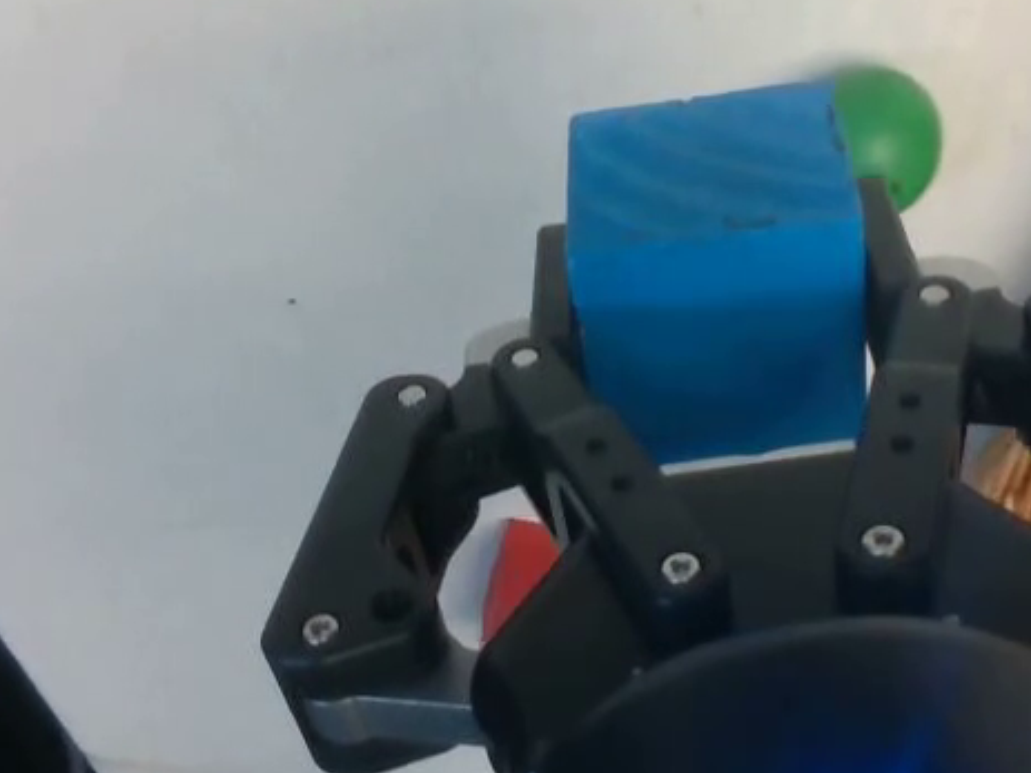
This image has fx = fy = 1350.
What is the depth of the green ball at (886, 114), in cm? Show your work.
Real span ≈ 3.8 cm
Edges: (870, 67), (914, 198)
Span in pixels = √((914 − 870)² + (198 − 67)²) = 138 px
Depth = focal length × real span ÷ span in pixels = 1350 × 3.8 ÷ 138 = 37.2 cm
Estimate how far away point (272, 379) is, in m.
0.487
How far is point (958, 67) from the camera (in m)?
0.397
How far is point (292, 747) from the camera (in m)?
0.643
